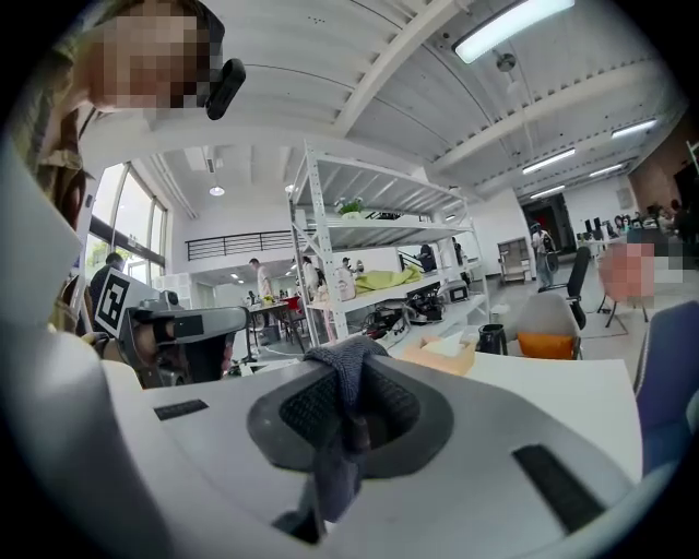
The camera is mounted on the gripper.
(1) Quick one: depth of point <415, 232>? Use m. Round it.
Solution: 1.42 m
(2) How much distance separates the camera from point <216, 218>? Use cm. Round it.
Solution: 502 cm
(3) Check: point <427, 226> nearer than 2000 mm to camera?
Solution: Yep
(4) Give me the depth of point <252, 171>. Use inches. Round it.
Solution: 171 in
